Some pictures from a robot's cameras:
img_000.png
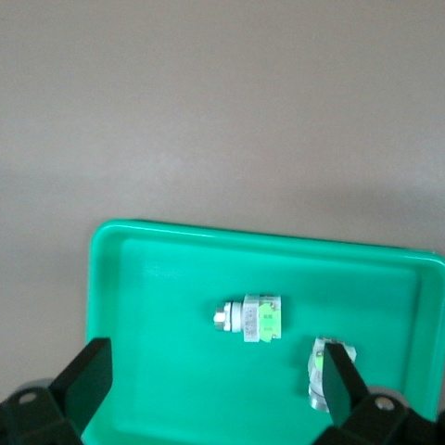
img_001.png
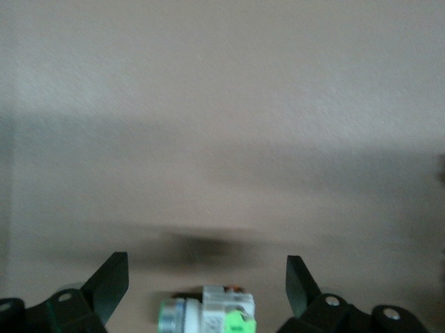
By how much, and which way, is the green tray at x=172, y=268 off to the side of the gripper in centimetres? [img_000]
5.7 centimeters to the left
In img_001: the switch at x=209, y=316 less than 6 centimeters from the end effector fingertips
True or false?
true
